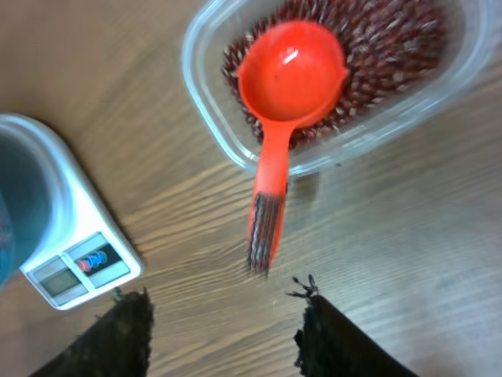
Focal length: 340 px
1. The scale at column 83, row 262, left or right of the fingertips, and how much? Give it in m. Just the number. Count left as positive.
+0.166
2. The scoop at column 292, row 71, left or right of the fingertips, and how much? Give it in m. Just the number. Count left as positive.
-0.040
3. The bowl at column 225, row 19, left or right of the fingertips, and how much? Give it in m. Just the number. Use signs: + is left.
+0.005
4. From the camera, how far is the scale? Give it in m. Just the number.
0.371
